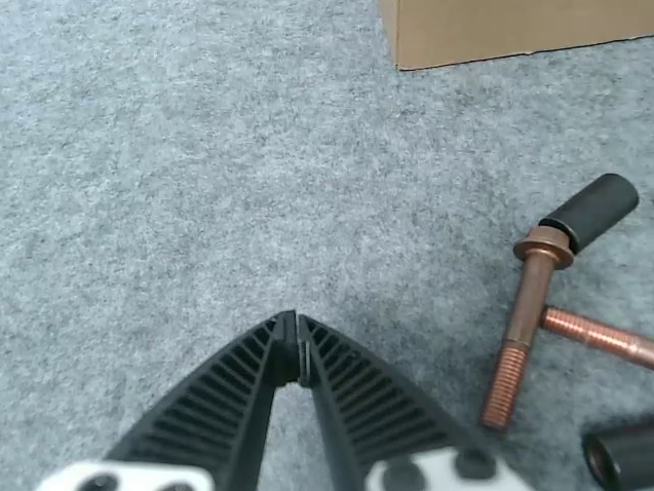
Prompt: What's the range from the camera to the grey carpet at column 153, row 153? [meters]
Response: Its depth is about 0.231 m.

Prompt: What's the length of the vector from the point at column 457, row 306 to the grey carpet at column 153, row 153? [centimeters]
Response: Close to 16.2 cm.

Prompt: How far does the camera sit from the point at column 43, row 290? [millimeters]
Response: It's about 198 mm away.

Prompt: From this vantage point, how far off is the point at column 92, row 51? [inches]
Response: It's about 10.9 in away.

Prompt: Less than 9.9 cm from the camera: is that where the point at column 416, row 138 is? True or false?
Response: false

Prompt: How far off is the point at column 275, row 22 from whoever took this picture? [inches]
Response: It's roughly 10.7 in from the lens.

